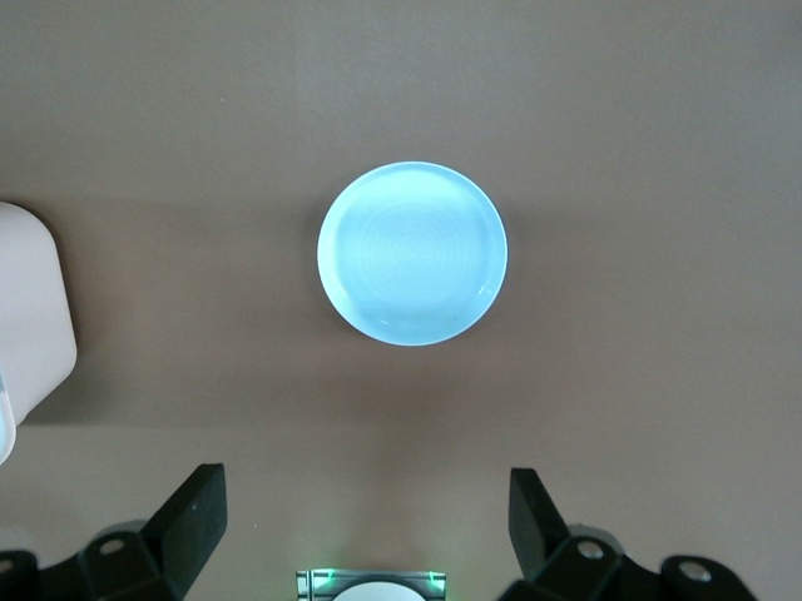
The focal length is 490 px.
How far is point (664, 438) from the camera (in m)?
0.57
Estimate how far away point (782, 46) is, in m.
0.43
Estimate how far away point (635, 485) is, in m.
0.59
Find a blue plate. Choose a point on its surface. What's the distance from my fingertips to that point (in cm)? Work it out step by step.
Where the fingertips would meet: at (372, 478), depth ≈ 16.4 cm
Blue plate: at (414, 241), depth ≈ 48.1 cm
Ahead = object depth − fingertip depth = 48.1 − 16.4 = 31.7 cm
Right of the fingertips ≈ 2.1 cm
Down from the fingertips ≈ -12.1 cm
Total distance = √(ahead² + right² + down²) = √(31.7² + 2.1² + (-12.1)²) = 34.0 cm
